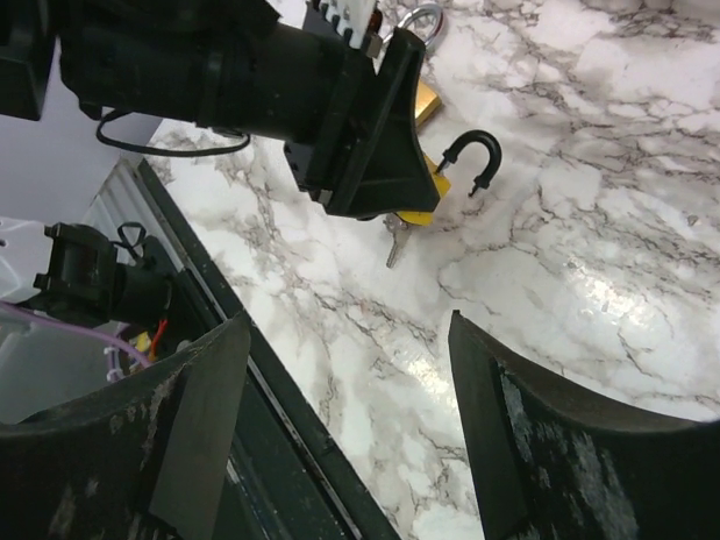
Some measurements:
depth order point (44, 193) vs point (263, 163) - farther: point (44, 193)
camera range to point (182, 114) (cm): 20.9
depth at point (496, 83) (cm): 36.0
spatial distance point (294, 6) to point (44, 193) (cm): 44.9
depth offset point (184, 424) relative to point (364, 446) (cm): -24.6
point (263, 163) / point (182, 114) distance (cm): 29.4
